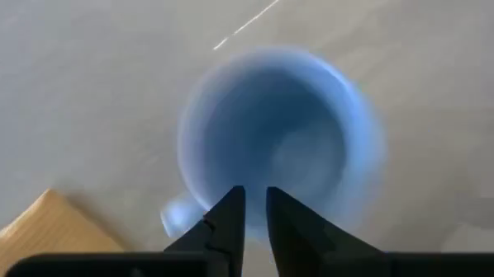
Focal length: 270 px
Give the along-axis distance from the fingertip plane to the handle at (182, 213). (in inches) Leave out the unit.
4.4
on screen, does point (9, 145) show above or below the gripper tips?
above
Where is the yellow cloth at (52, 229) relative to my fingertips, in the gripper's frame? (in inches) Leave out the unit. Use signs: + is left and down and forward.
(5.8, 2.7, 2.8)
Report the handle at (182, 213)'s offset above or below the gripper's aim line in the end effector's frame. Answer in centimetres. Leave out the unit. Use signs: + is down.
8.0
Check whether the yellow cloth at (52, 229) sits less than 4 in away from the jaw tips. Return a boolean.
false
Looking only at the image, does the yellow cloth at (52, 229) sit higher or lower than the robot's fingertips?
lower
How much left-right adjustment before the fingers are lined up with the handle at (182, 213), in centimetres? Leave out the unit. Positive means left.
5.5
